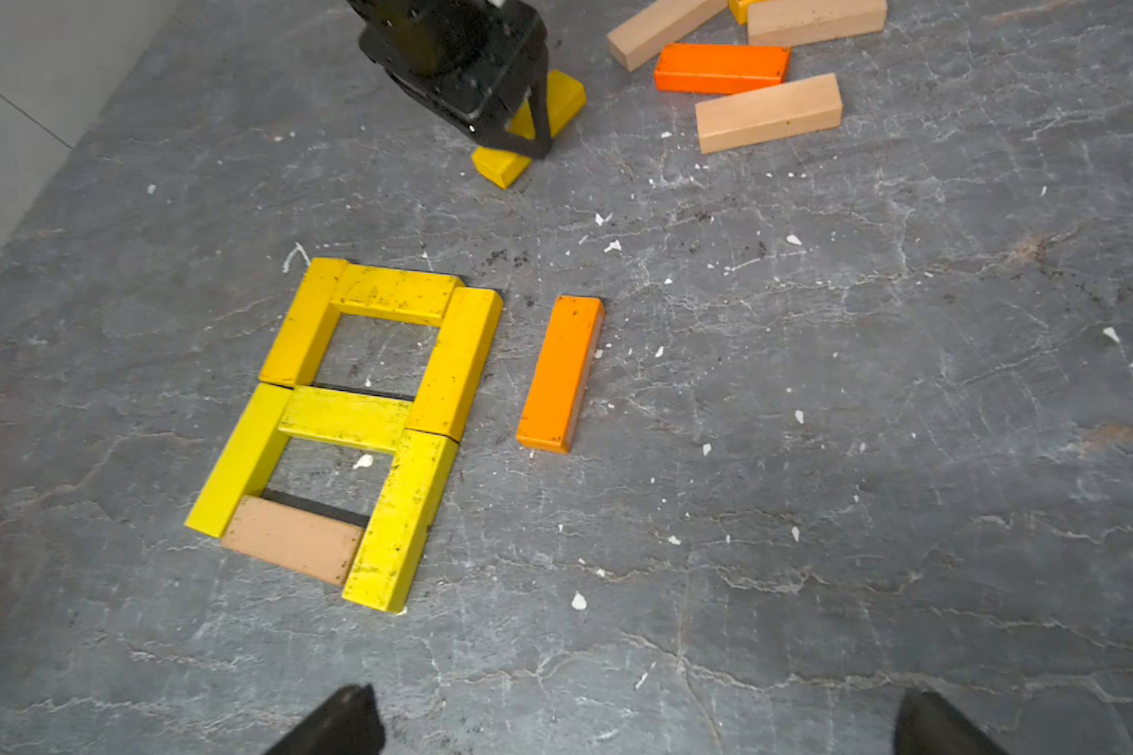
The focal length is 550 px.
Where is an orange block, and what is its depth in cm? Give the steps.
Pixel: (563, 373)
Endpoints: (541, 449), (585, 297)
Span in the image = √((585 - 541)² + (449 - 297)²) = 158 px
True span ≈ 8.8 cm
Depth = focal length · true span / span in the image = 550 · 8.8 / 158 = 30.6 cm
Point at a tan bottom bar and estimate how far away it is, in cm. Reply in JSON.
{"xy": [294, 538], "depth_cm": 30.7}
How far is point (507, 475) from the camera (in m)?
0.310
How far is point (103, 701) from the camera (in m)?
0.310
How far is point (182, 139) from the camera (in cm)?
51.2
